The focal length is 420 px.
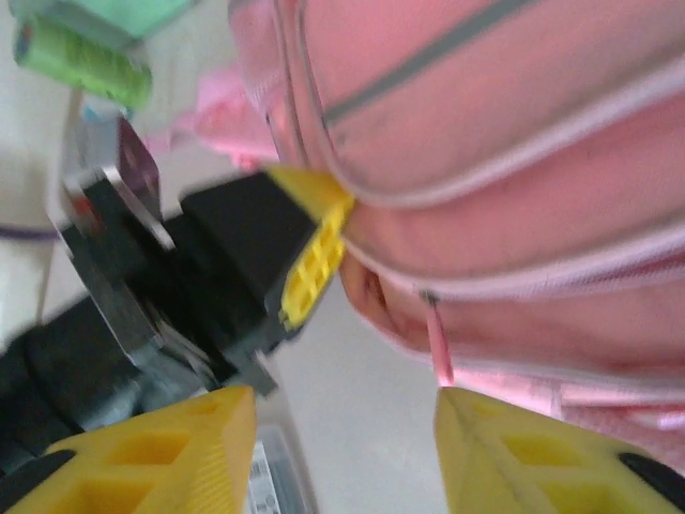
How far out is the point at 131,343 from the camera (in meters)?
0.11

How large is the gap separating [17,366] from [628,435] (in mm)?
204

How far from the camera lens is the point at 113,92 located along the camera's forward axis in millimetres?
424

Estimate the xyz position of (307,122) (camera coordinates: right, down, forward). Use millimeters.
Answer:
(-16, -64, 201)

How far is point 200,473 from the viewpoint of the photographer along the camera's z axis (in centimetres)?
6.2

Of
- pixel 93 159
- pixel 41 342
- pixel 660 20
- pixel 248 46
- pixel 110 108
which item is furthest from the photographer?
pixel 110 108

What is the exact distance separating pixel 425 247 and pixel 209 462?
0.372ft

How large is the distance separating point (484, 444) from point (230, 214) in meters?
0.12

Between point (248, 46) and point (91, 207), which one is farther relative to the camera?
point (248, 46)

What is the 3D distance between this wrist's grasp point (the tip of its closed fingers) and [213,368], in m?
0.07

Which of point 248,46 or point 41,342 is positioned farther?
point 248,46

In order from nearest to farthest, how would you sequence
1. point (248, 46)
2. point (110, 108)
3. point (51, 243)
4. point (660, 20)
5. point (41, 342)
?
point (660, 20)
point (41, 342)
point (248, 46)
point (110, 108)
point (51, 243)

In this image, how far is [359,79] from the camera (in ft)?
0.58

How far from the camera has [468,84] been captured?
14.5 centimetres

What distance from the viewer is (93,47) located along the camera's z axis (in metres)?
0.40

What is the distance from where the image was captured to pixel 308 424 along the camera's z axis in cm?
29.5

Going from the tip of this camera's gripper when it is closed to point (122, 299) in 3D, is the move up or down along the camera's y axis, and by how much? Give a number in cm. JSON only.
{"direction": "up", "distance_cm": 2.2}

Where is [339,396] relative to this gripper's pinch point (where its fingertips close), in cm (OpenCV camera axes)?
(-0.2, 6.0, 18.8)

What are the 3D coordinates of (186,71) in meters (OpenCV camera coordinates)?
(-0.151, -0.182, 0.410)

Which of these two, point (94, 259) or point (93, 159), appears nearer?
point (94, 259)

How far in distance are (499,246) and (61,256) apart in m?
0.57

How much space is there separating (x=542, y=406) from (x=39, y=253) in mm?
655

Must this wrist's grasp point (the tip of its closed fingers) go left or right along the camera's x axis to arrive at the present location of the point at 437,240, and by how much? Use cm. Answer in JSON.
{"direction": "right", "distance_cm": 3.5}

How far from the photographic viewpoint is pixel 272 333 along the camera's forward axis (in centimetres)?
15.7

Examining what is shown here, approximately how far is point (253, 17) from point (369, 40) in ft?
0.47

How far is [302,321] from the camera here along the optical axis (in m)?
0.18

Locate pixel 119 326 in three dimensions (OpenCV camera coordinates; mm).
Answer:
(-60, 19, 114)
